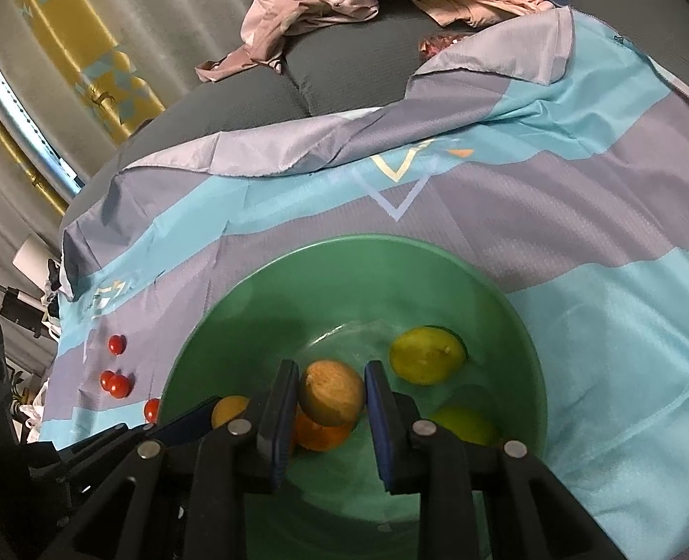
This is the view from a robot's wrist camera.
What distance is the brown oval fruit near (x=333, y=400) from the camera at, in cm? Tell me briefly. Maybe 11.1 cm.
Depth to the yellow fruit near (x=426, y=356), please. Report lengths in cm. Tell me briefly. About 16.4 cm.
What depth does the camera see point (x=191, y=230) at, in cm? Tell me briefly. Close to 46.3 cm.
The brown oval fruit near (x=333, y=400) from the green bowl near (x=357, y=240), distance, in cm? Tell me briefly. Approximately 9.6 cm.
